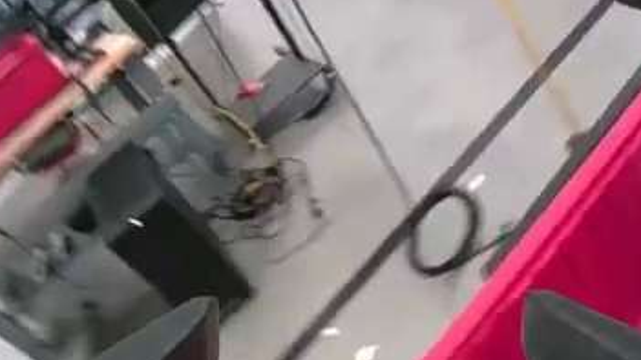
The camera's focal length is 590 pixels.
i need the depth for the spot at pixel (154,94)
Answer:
Approximately 263.9 centimeters
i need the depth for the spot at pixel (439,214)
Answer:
Approximately 200.6 centimeters
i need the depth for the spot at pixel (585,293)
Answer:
Approximately 49.1 centimeters
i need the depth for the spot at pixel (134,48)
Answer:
Approximately 239.7 centimeters
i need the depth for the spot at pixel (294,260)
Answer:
Approximately 225.6 centimeters
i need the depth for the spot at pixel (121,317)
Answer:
Approximately 242.5 centimeters
